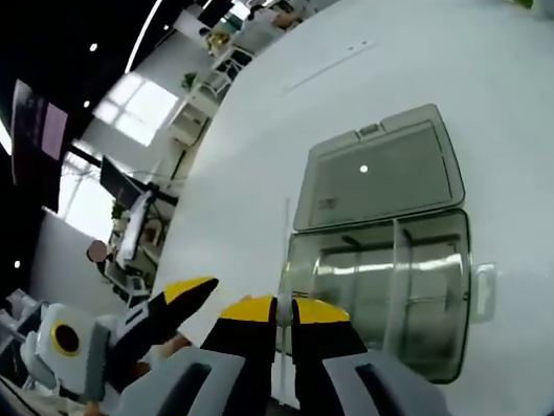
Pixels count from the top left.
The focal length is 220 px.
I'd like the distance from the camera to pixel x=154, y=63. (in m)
4.045 m
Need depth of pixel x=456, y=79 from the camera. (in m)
0.172 m
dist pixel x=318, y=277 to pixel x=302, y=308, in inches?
5.4 in
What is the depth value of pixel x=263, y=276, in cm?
29.0 cm
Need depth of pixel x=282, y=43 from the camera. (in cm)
76.4 cm
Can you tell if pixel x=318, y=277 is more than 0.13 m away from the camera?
yes
